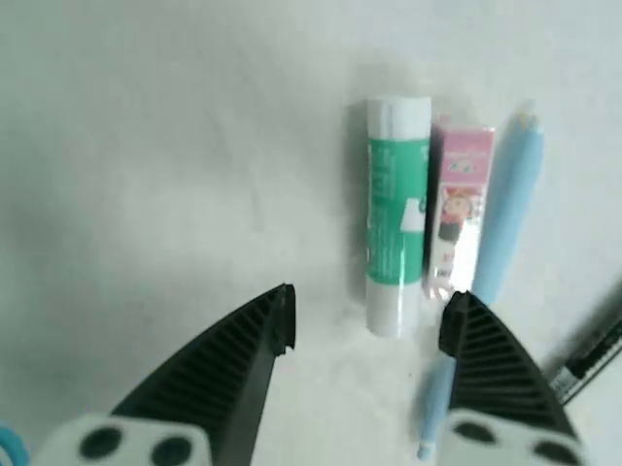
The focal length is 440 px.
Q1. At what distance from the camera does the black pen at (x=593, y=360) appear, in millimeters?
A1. 179 millimeters

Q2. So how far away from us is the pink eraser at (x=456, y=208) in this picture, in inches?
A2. 6.1 inches

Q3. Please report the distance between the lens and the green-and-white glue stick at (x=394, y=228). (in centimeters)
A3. 15.2 centimeters

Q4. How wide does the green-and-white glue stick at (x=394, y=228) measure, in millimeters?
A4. 20 millimeters

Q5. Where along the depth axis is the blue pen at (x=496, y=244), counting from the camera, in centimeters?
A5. 16.6 centimeters

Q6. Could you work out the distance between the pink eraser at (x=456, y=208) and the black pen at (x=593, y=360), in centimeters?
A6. 9.1 centimeters

